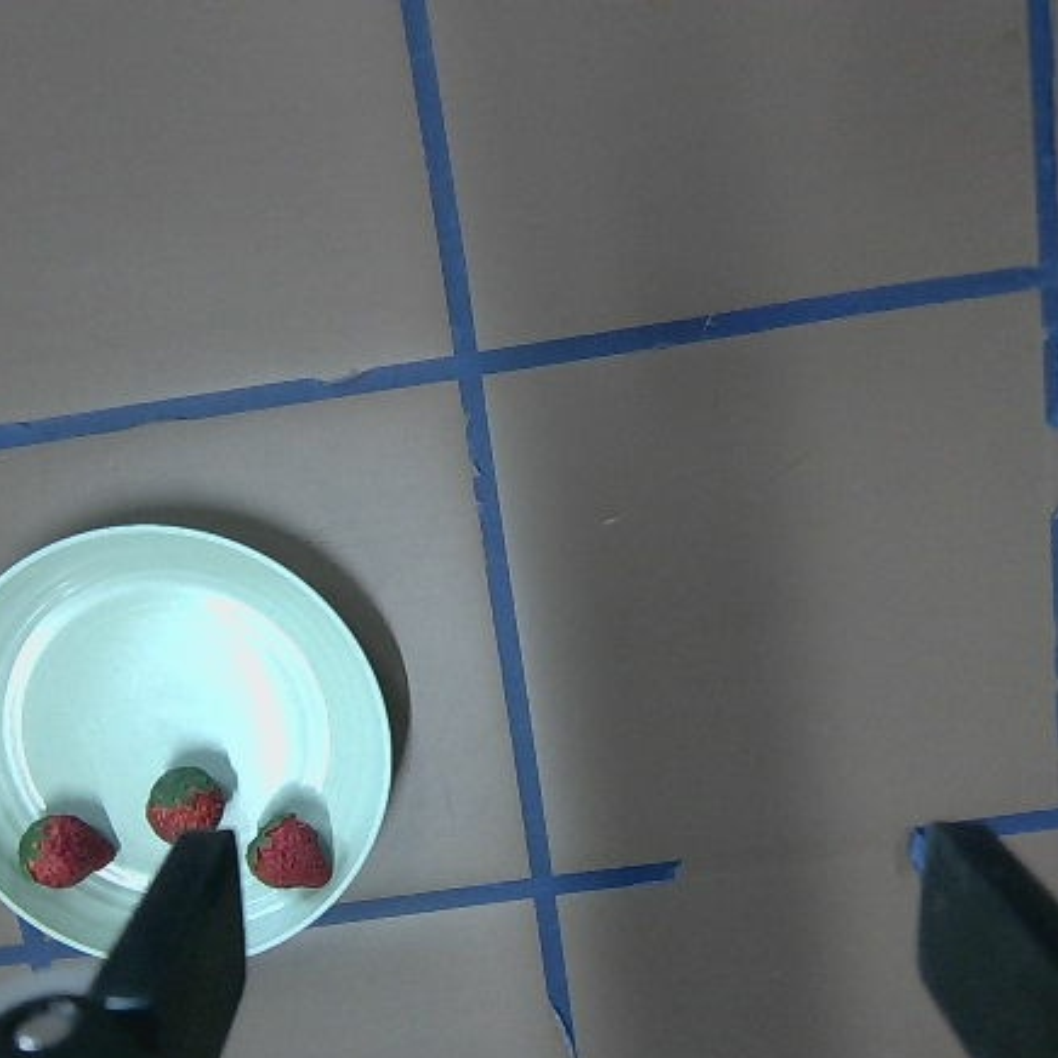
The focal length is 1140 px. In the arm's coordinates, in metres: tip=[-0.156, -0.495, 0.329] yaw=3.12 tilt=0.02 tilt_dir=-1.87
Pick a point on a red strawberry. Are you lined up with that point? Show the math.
Red strawberry: pixel (287, 855)
Going straight down, the gripper lands at: (538, 526)
Offset right in the picture ≈ -0.107 m
Offset up in the picture ≈ -0.134 m
Picture right, in the arm's axes = (cos(yaw), sin(yaw)) = (cos(3.12), sin(3.12)) = (-1.000, 0.022)
Picture up, in the arm's axes = (-sin(yaw), cos(yaw)) = (-0.022, -1.000)
Move = offset right * picture right + offset up * picture up = -0.107 * (-1.000, 0.022) + (-0.134) * (-0.022, -1.000) = (0.110, 0.132) m
Goal = tip + move = (-0.156, -0.495) + (0.110, 0.132) = (-0.046, -0.363) m
Distance to move = sqrt(0.110^2 + 0.132^2) = 0.172 m
Lined up (within 0.02 m)? 0.172 >= 0.02, so no
